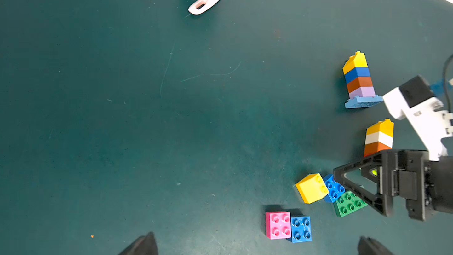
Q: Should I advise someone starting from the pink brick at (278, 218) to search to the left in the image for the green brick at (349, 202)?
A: No
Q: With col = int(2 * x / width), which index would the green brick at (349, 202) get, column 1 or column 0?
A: Column 1
